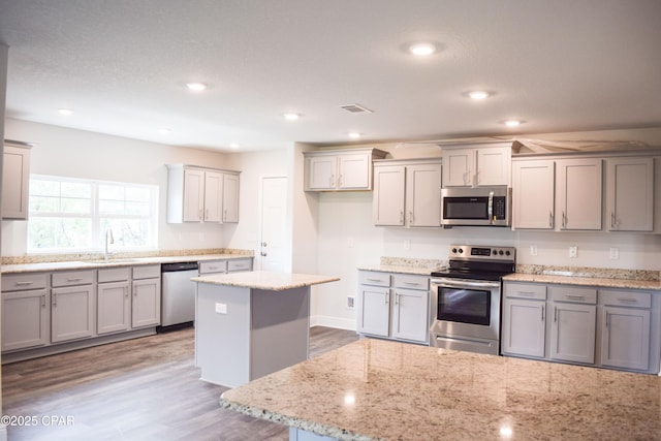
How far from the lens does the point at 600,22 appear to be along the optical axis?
2355 millimetres

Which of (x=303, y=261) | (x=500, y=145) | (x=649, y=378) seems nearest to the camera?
(x=649, y=378)

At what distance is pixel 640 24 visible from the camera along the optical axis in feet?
7.79

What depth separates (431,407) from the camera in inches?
53.7

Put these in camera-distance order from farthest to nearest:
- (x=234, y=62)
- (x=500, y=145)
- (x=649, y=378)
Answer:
(x=500, y=145)
(x=234, y=62)
(x=649, y=378)

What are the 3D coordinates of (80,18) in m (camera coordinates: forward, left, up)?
(2.44, 1.27, 1.02)

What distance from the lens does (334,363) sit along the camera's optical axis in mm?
1782

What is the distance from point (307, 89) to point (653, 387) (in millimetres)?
2893

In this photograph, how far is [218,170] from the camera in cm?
696

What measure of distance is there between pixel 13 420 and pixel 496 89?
412cm

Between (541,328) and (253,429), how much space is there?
293cm

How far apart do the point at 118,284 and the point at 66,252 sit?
73cm

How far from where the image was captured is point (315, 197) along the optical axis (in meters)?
6.56

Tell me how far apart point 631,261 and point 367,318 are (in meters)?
2.80

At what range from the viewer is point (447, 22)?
2.40 meters

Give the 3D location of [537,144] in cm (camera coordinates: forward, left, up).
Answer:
(523, -224, 83)

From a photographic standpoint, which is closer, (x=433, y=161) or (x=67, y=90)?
(x=67, y=90)

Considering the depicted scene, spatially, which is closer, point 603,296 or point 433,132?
point 603,296

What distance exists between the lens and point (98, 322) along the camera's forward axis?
522 centimetres

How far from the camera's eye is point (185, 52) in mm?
2902

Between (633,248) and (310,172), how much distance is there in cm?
370

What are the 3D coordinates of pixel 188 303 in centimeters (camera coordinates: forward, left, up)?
(621, 183, -106)

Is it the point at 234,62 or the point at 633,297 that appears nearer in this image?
the point at 234,62
